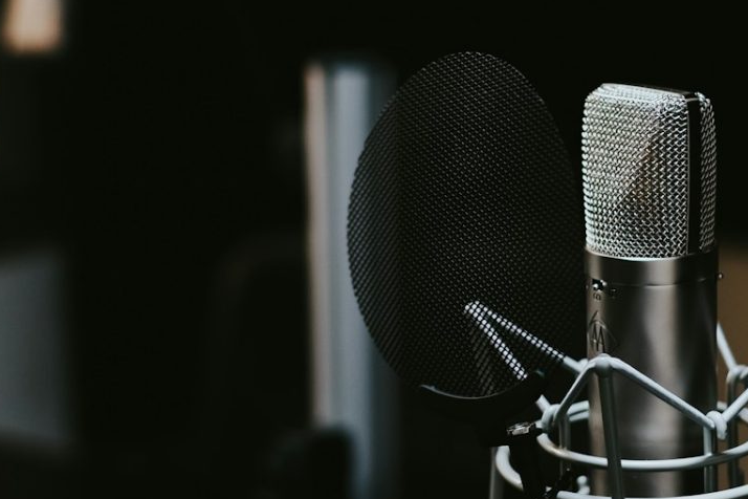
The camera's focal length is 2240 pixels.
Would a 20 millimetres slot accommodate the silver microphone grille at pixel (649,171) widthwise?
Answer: no
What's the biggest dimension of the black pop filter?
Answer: 133 millimetres
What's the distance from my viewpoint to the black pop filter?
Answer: 846 millimetres
